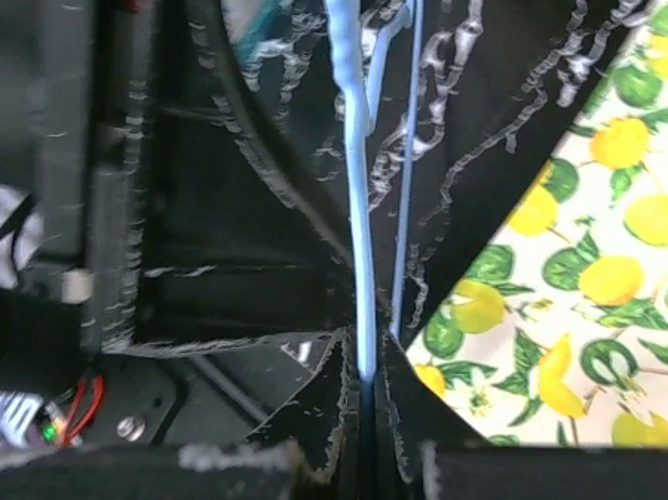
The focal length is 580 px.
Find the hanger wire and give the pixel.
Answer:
(348, 131)

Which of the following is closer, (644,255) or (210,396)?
(644,255)

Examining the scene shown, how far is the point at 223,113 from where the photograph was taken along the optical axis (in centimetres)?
13.7

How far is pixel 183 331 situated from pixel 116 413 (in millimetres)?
233

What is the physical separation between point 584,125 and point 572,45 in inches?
2.61

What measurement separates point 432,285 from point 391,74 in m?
0.129

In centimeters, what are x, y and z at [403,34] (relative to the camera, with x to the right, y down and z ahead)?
(4.0, -12.4, 33.7)

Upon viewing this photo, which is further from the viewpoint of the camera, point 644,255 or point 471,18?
point 471,18

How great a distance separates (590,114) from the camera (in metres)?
0.235

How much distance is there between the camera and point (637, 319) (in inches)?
7.89

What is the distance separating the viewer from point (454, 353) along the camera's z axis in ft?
0.715

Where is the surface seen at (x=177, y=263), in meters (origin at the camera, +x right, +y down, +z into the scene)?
(-0.040, 0.004, 0.154)

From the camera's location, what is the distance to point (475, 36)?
1.016 ft

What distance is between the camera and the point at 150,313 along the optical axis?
6.11 inches

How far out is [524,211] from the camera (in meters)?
0.234

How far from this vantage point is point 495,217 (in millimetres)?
272

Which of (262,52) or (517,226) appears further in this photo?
(262,52)
